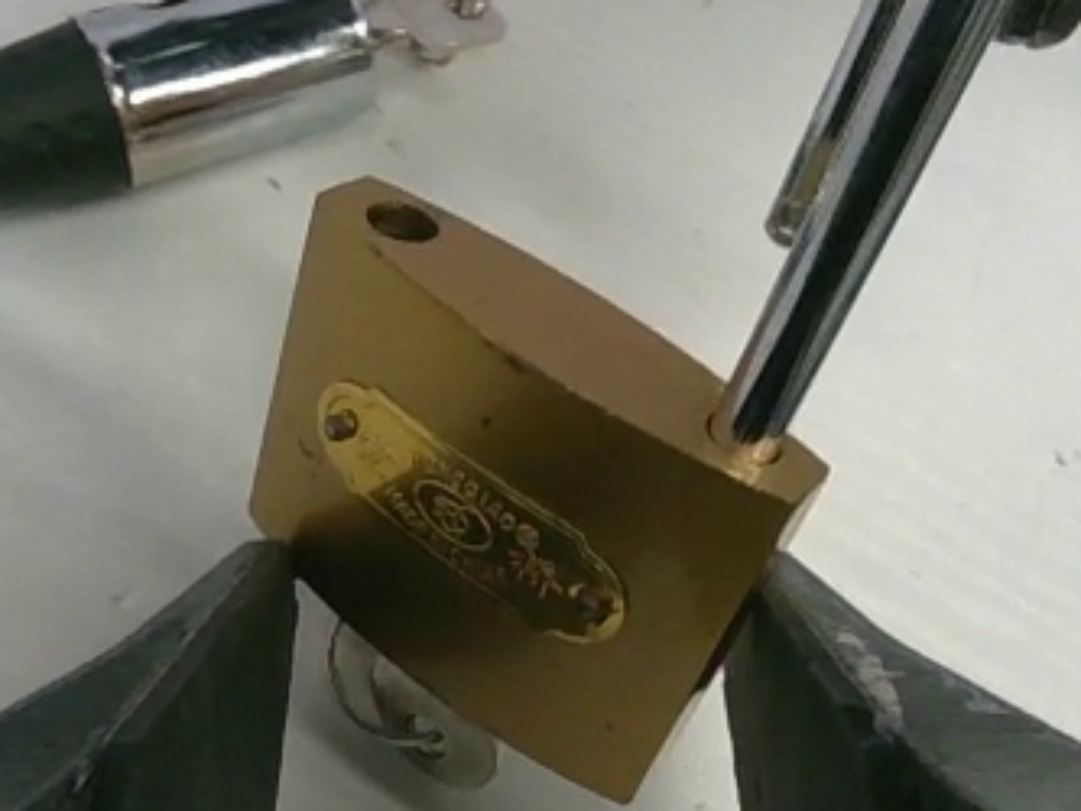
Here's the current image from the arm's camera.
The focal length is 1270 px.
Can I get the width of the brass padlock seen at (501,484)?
roughly 5.3 centimetres

